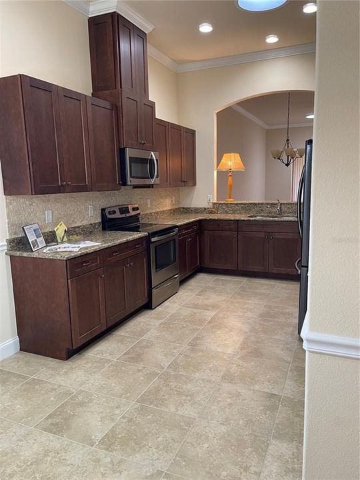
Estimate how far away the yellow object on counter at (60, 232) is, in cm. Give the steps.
Opposite edges: (59, 222), (63, 241)
Real size ≈ 18.3 cm
Size in the image = √((63 − 59)² + (241 − 222)²) = 19 px
Focal length ≈ 360 px
Depth = focal length × real size / size in the image = 360 × 18.3 / 19 = 346.7 cm
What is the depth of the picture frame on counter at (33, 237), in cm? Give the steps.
Opposite edges: (29, 224), (40, 249)
Real size ≈ 23.2 cm
Size in the image = √((40 − 29)² + (249 − 224)²) = 27 px
Depth = focal length × real size / size in the image = 360 × 23.2 / 27 = 309.3 cm
